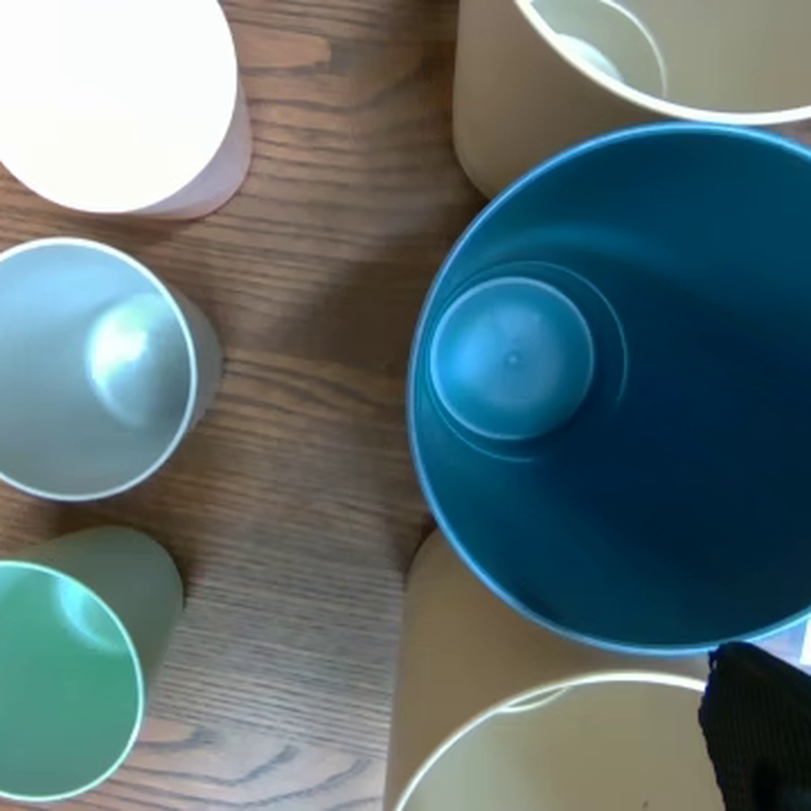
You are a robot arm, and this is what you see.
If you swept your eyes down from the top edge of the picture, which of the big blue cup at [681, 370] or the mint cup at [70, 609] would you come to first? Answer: the big blue cup
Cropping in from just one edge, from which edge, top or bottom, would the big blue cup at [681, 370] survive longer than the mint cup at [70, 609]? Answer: bottom
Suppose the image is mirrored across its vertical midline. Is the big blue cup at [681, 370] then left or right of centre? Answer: left
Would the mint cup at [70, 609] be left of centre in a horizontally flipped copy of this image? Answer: no
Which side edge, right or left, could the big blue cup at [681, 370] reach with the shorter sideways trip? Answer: right
